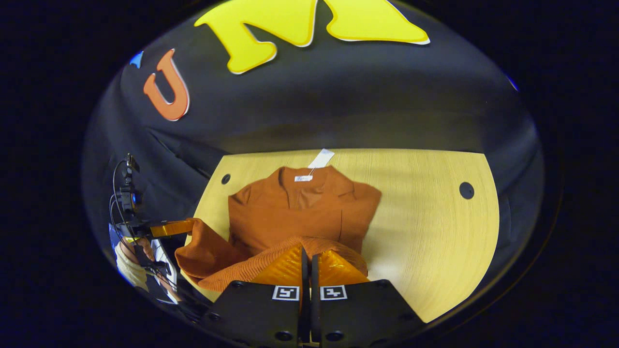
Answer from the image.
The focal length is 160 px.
Range to the garment near x=300, y=212? Use a full sentence.
Answer:
The garment near x=300, y=212 is at a depth of 38.8 cm.
If I'm looking through this camera, how far away is the table near x=425, y=227? Use a full sentence.
Answer:
As far as I can tell, the table near x=425, y=227 is 27.0 cm from the camera.
If I drew a straight line from the table near x=425, y=227 to the garment near x=300, y=212, how long would it be? Use a full sentence.
Answer:
The distance separating the table near x=425, y=227 and the garment near x=300, y=212 is roughly 31.8 cm.
What's the distance from my viewpoint to point x=317, y=114? Use a full sentence.
Answer:
The depth of point x=317, y=114 is 31.5 cm.
